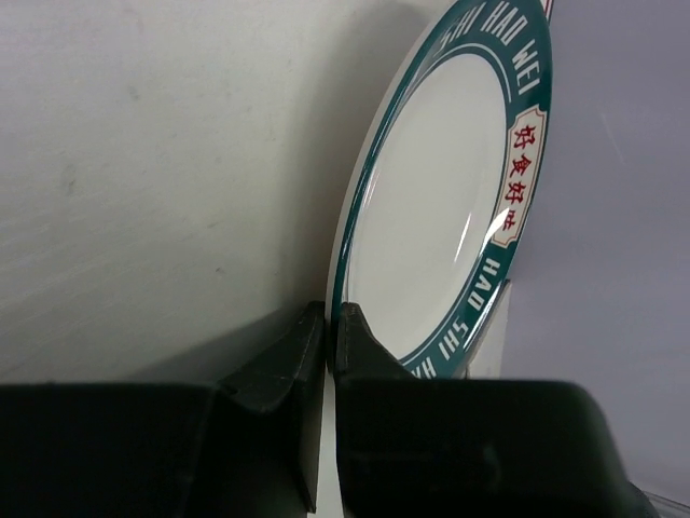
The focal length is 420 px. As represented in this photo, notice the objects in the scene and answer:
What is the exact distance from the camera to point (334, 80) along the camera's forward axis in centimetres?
13.3

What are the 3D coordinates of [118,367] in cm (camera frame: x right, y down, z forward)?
(-4.6, 2.1, 8.4)

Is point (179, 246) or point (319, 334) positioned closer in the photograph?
point (179, 246)

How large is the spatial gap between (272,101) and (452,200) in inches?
5.83

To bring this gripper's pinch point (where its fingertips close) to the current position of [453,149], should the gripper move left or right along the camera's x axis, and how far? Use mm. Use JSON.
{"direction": "right", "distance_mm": 60}

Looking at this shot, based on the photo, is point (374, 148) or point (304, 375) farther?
point (374, 148)

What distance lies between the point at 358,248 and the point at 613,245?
17.52 inches

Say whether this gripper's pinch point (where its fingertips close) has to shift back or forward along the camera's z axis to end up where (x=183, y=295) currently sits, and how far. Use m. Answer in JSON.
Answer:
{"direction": "back", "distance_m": 0.054}

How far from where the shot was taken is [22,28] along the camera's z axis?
0.060 m

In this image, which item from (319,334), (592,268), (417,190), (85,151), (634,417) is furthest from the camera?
(634,417)

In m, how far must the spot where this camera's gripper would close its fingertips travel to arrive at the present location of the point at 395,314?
0.070

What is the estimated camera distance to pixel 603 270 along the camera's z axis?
0.503 metres

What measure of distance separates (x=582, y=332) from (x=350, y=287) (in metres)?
0.495

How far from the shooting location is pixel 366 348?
9.9cm

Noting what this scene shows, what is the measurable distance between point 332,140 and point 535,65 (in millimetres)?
146

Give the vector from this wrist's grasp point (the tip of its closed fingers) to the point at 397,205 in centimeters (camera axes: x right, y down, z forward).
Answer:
(2.8, -4.2, 3.7)

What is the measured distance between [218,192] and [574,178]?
480 mm

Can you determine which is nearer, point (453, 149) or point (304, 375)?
point (304, 375)

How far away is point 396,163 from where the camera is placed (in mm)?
175

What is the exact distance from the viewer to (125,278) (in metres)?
0.082

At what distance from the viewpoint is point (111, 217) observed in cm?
7.7

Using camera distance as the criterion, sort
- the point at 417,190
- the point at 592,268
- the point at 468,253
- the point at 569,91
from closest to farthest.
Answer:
1. the point at 417,190
2. the point at 468,253
3. the point at 569,91
4. the point at 592,268

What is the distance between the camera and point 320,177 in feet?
0.448

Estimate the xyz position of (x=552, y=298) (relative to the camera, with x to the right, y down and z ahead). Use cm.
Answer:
(26.6, 4.4, 54.4)

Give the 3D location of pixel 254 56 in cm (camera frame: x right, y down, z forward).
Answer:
(-2.2, -5.0, 10.1)

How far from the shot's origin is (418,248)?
218 mm

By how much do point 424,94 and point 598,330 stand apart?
0.488 metres
